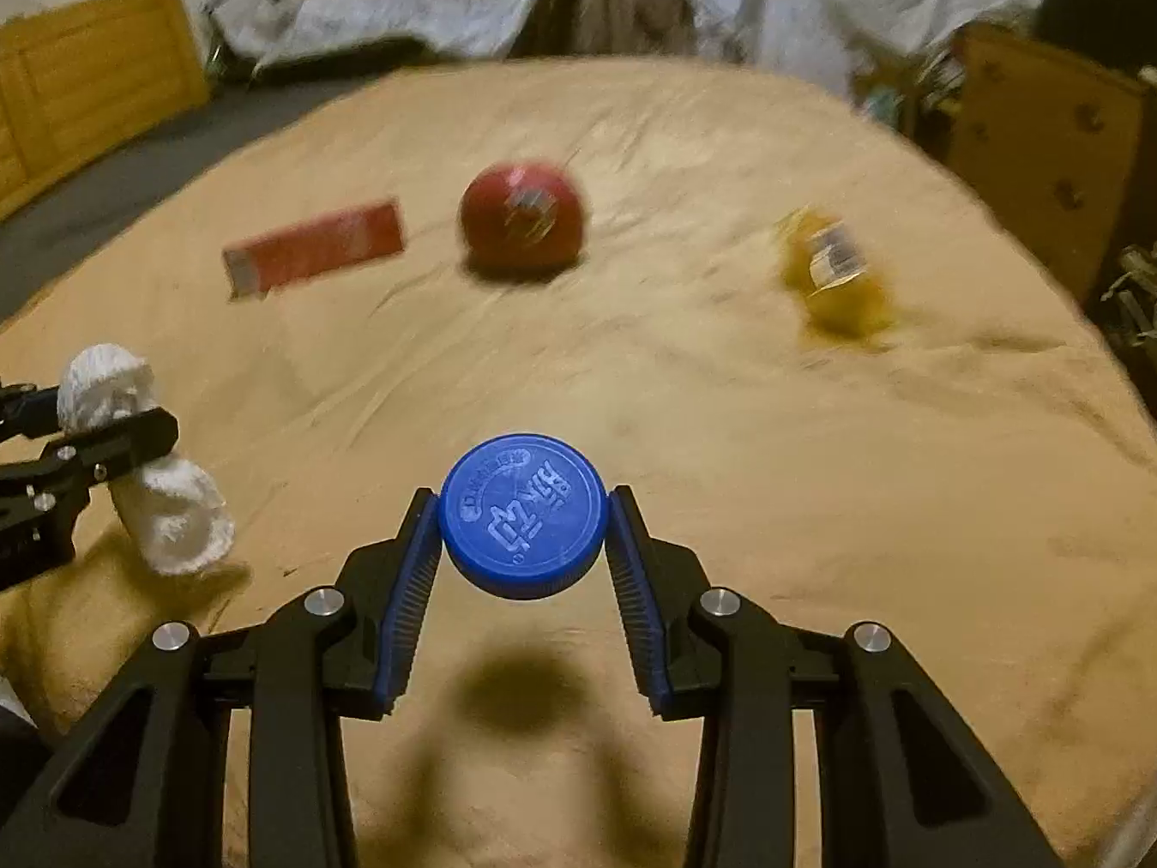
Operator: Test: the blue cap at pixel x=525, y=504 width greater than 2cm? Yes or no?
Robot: yes
